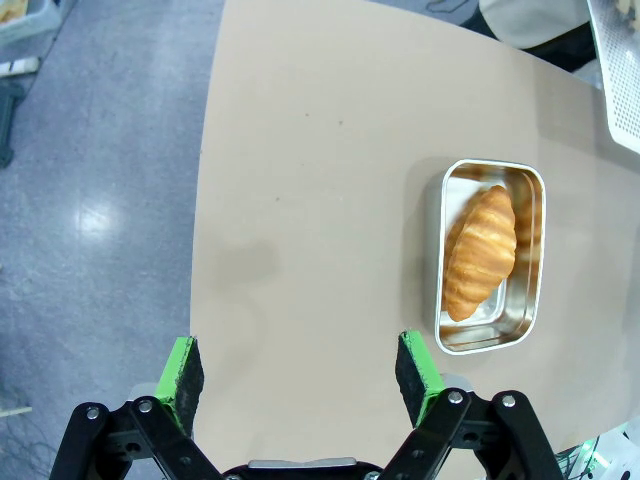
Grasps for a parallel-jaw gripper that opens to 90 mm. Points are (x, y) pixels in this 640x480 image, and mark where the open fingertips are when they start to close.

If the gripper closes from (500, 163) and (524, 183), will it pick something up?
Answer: No

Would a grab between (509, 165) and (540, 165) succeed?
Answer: No

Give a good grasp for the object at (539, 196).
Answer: [[505, 189], [518, 158]]

